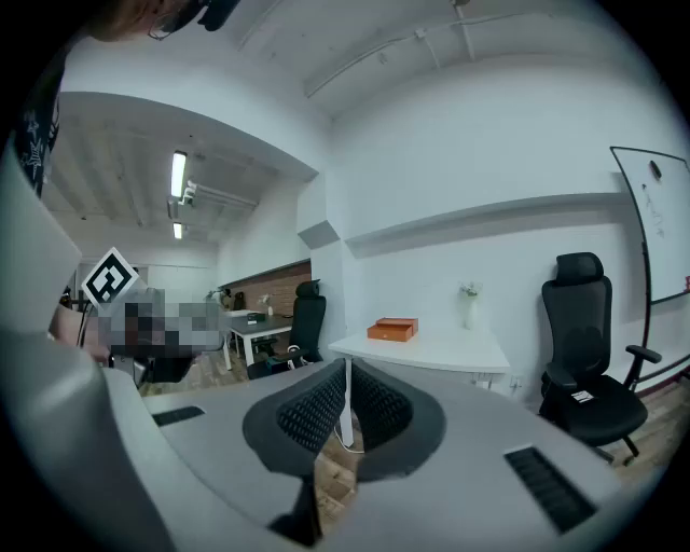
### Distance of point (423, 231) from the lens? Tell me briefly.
1.20 meters, roughly.

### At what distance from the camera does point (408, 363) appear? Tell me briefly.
Point (408, 363) sits about 0.62 meters away.

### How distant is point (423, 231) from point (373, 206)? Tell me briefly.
They're about 0.46 meters apart.

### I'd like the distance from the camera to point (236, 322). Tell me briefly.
Close to 1.73 meters.

